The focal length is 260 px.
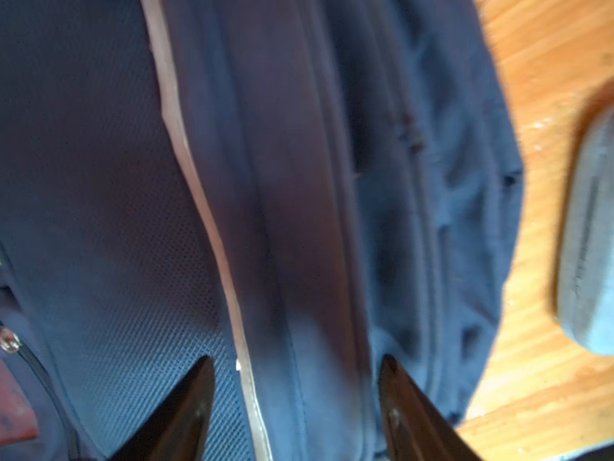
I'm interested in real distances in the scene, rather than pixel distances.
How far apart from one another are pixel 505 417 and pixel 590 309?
0.121m

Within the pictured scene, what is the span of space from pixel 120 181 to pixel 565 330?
1.026ft

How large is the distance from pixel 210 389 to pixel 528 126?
0.239 m

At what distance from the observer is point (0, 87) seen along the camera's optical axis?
0.092 meters

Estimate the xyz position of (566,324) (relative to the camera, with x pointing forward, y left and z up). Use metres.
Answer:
(0.208, -0.197, -0.066)

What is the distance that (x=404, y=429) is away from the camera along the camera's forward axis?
77mm

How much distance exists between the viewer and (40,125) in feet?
0.313

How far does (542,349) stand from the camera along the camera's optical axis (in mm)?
227

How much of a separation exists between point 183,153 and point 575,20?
24.7 cm

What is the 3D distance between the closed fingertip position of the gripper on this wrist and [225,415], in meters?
0.037

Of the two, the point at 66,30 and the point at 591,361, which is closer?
the point at 66,30

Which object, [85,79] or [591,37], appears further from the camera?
[591,37]

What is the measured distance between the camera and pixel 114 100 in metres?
0.091

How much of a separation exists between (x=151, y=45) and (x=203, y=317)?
9.3 cm

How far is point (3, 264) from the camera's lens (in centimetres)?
11.0

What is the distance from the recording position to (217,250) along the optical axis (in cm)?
9.4

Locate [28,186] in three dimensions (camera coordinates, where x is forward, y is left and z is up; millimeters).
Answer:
(101, 116, 17)

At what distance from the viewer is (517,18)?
0.165 metres

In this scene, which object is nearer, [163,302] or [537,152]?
[163,302]

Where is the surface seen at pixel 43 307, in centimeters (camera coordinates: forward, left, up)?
(11.4, 12.1, -3.3)

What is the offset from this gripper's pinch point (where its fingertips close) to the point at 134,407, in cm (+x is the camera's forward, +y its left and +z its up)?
(2.0, 7.3, -2.7)

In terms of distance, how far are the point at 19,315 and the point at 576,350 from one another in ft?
1.309

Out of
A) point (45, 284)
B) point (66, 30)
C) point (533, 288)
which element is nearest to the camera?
point (66, 30)

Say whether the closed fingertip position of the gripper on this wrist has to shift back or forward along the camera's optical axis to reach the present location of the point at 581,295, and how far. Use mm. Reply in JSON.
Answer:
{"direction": "forward", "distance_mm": 96}

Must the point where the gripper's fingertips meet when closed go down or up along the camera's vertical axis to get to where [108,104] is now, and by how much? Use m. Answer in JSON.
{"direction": "up", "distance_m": 0.092}

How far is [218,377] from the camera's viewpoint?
0.105 m

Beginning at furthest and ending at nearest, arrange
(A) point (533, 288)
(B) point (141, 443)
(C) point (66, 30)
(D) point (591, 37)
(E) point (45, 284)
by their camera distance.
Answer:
(A) point (533, 288) > (D) point (591, 37) > (E) point (45, 284) > (C) point (66, 30) > (B) point (141, 443)
